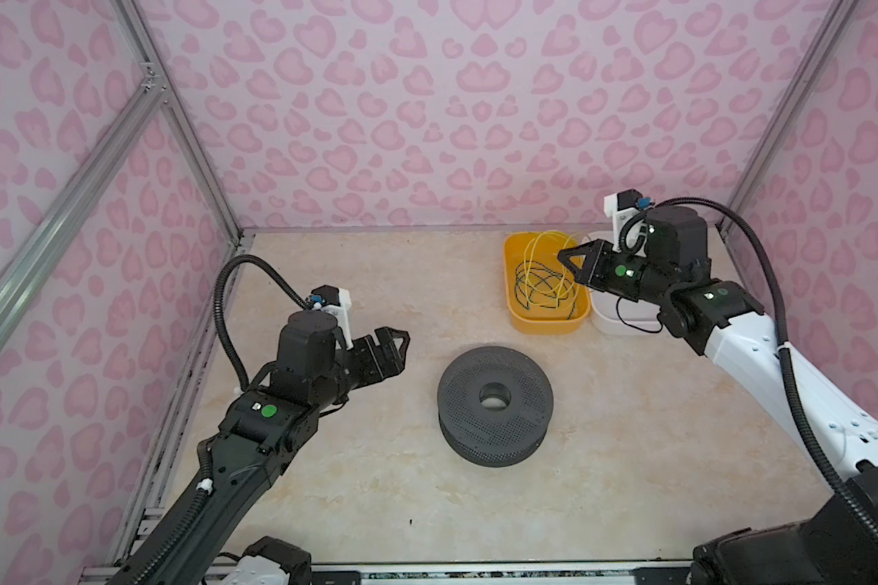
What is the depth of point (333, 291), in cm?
71.5
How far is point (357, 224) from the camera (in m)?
1.262
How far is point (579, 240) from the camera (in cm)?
112.0
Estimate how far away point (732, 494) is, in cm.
84.8
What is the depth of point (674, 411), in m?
0.938
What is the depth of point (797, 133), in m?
1.025
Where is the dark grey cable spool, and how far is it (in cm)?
(505, 437), 83.7 cm
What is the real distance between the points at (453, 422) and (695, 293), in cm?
44.9
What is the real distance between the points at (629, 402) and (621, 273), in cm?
37.2
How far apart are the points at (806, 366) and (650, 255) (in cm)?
20.1
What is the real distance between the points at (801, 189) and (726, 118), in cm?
19.9
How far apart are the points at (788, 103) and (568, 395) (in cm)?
70.6
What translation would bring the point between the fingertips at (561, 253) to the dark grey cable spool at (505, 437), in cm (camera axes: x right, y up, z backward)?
-8.2, -29.7, -4.0
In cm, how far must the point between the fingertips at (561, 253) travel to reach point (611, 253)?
10.4
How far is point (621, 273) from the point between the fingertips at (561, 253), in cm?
13.1
